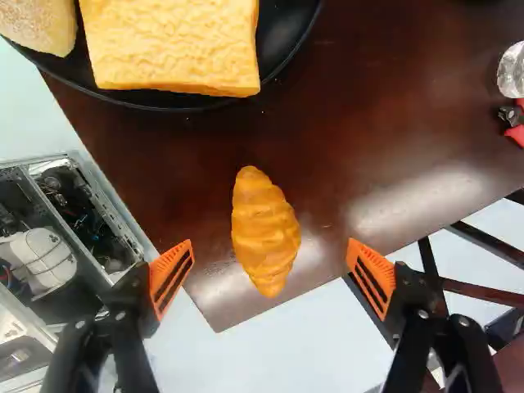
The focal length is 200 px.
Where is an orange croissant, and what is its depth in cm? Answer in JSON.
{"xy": [263, 230], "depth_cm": 17.0}
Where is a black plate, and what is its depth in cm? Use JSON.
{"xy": [292, 45], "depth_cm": 15.2}
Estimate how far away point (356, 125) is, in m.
0.20
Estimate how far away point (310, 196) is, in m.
0.21
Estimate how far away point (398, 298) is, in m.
0.11
